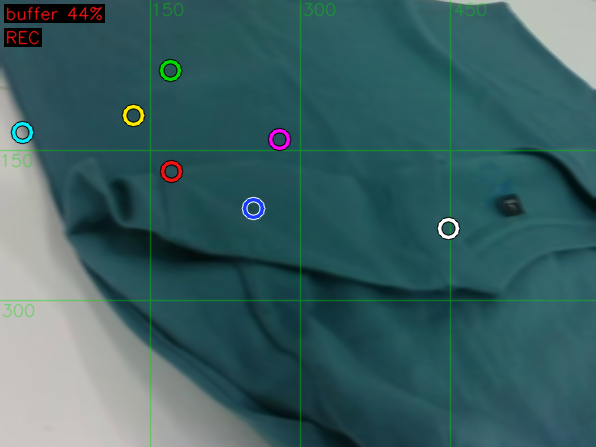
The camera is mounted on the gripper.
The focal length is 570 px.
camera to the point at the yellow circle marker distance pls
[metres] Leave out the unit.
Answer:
0.314
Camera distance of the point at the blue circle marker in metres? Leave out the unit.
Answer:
0.298
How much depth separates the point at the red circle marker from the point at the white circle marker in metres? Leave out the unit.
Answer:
0.059
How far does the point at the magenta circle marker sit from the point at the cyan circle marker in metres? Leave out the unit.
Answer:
0.141
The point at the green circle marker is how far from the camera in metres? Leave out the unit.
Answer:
0.354
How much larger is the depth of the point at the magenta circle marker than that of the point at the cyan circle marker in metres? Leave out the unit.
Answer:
0.067
